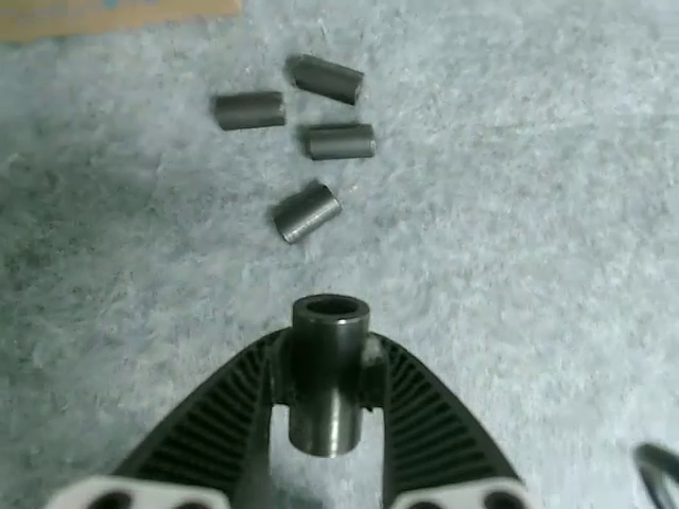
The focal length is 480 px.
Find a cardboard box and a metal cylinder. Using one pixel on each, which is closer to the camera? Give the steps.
Cardboard box: at (27, 20), depth ≈ 23.5 cm
Metal cylinder: at (331, 323), depth ≈ 10.9 cm
Comparison: 10.9 < 23.5
Answer: metal cylinder
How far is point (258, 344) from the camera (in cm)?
11.8
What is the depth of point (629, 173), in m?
0.266
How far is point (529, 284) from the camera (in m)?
0.265
